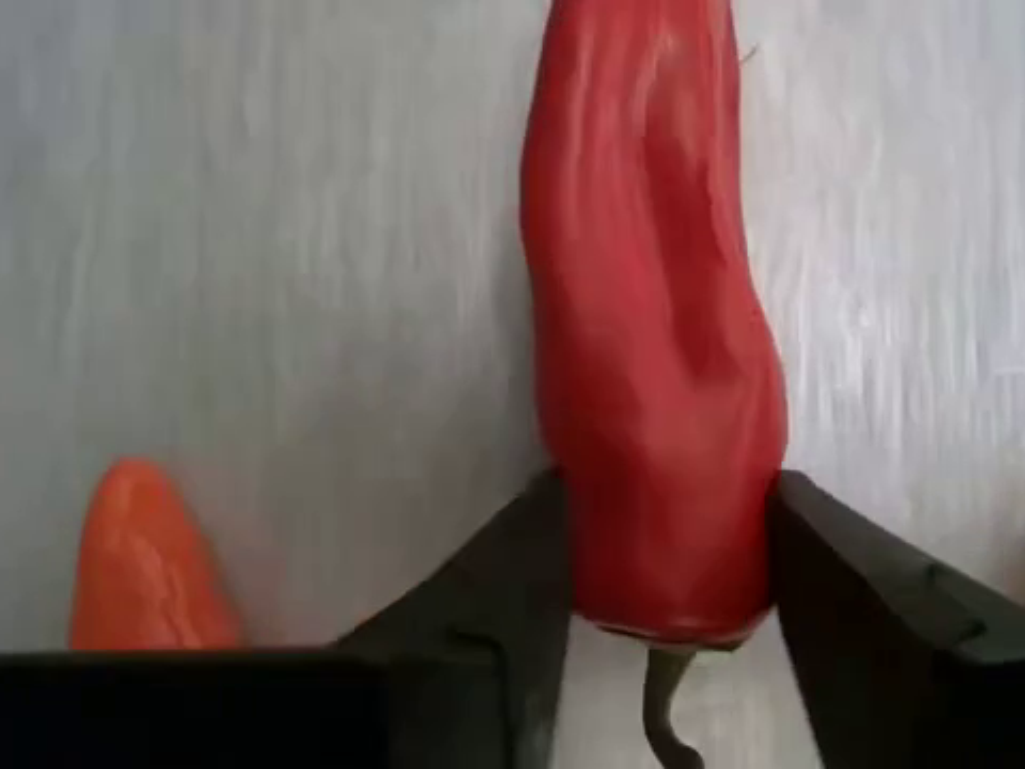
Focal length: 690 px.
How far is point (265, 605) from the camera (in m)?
0.128
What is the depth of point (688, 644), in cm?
9.7
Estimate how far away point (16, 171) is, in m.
0.126
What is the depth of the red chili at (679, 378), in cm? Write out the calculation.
Actual span: about 3.6 cm
Opposite edges: (536, 393), (780, 369)
Span in pixels = sqrt((780 - 536)^2 + (393 - 369)^2) = 245 px
Distance from the camera = focal length * actual span / span in pixels = 690 * 3.6 / 245 = 10.1 cm
